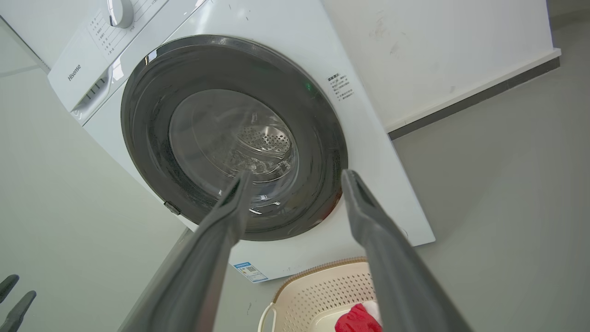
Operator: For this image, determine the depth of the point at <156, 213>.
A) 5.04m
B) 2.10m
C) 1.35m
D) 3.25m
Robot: C
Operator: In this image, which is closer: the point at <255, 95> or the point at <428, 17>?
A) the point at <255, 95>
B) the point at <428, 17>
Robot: A
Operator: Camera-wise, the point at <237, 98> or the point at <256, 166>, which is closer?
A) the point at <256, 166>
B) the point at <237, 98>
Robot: B
